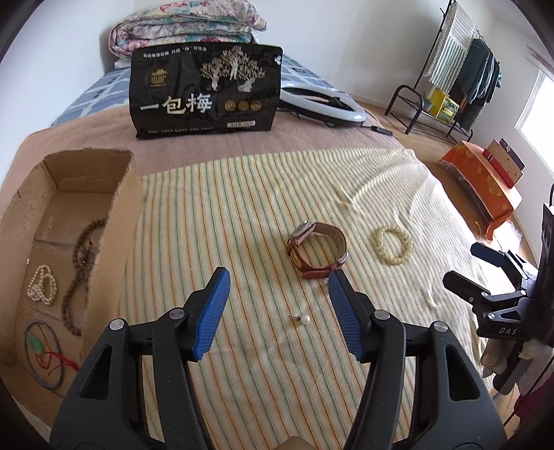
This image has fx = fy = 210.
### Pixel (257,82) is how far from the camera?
0.280 metres

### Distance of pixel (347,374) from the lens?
0.142 metres

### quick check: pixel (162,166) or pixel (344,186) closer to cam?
Pixel (162,166)

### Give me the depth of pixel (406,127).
1.487 metres

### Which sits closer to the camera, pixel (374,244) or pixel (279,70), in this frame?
Pixel (374,244)

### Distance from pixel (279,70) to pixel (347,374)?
0.399 metres

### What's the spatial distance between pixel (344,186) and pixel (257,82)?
0.207 metres

